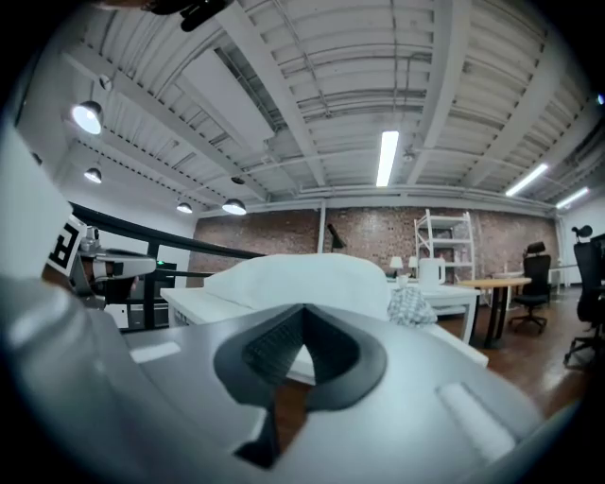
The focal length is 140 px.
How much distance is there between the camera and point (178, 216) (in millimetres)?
4648

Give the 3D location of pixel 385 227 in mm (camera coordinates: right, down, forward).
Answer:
(1777, -191, 2899)

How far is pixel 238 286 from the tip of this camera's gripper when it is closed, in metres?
0.38

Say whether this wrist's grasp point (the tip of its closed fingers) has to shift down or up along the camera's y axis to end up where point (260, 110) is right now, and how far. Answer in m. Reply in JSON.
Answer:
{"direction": "up", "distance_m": 1.747}

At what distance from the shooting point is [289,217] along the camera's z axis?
3.85 metres

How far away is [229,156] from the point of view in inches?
105.44

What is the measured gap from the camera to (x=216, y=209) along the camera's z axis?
5253 millimetres

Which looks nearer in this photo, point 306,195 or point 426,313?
point 426,313

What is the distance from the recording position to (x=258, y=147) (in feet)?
6.67

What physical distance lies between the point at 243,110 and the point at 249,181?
2164mm

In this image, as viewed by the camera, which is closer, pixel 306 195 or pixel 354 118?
pixel 354 118

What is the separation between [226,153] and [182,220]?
13.792 ft

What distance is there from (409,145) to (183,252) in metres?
7.93

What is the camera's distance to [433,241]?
1970 millimetres

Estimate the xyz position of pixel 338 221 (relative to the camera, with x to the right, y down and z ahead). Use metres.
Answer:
(0.813, -0.340, 3.314)

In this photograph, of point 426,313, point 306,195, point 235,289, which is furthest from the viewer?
point 306,195

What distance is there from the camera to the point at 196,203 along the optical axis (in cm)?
530.7

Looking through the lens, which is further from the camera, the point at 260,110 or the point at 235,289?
the point at 260,110

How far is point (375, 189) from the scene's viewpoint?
9.357 feet

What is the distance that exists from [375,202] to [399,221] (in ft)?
2.25

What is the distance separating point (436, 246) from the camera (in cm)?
224.3

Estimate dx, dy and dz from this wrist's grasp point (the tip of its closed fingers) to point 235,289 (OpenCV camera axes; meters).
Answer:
(-0.209, 0.117, 0.302)

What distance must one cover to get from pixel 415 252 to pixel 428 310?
118.64 inches

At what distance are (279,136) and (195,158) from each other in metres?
2.24

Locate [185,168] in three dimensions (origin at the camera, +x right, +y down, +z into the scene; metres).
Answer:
(-3.249, -1.842, 3.019)

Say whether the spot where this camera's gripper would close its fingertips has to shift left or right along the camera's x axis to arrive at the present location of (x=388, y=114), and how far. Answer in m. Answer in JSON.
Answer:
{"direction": "right", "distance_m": 1.198}

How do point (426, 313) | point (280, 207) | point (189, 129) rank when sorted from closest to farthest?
point (426, 313)
point (189, 129)
point (280, 207)
